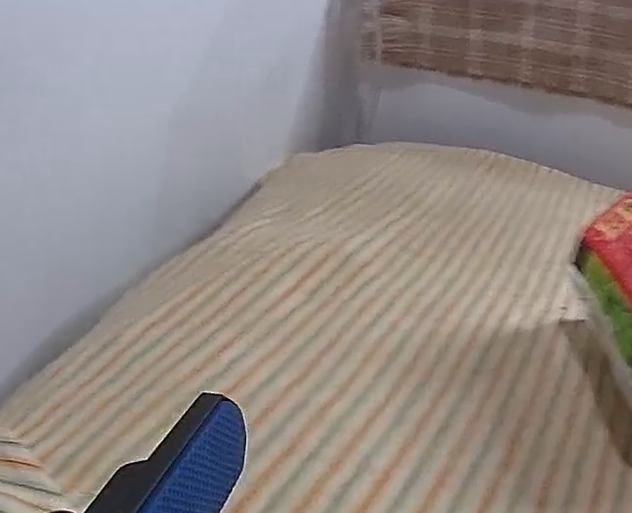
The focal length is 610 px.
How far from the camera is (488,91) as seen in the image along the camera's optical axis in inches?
20.45

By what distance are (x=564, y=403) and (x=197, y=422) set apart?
188mm

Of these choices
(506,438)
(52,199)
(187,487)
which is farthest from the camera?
(52,199)

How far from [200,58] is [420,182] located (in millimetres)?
186

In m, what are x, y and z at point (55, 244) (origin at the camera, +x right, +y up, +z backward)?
(-0.158, 0.005, -0.339)

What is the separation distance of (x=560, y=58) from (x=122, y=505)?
1.641ft

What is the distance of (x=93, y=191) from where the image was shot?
0.356 metres

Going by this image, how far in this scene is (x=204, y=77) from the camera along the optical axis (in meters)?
0.416

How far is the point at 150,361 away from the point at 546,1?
42.1cm

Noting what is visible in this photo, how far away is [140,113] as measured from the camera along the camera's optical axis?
1.223 ft

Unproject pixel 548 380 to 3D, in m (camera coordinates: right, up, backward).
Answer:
(0.101, -0.056, -0.251)

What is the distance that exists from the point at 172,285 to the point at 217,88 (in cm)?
17.9

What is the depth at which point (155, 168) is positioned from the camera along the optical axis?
0.400 metres

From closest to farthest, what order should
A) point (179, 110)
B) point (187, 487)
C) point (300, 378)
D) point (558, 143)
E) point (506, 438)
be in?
point (187, 487)
point (506, 438)
point (300, 378)
point (179, 110)
point (558, 143)

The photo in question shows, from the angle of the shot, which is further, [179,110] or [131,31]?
[179,110]

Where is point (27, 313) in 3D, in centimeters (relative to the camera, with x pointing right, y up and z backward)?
(-17.4, -3.4, -33.0)

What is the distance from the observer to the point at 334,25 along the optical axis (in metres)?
0.544

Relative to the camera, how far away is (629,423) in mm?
224

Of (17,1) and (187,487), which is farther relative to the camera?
(17,1)

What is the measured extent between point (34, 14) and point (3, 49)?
0.085 feet

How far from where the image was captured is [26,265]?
32.2 cm

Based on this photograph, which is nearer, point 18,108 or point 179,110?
point 18,108

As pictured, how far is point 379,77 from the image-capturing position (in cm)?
56.6
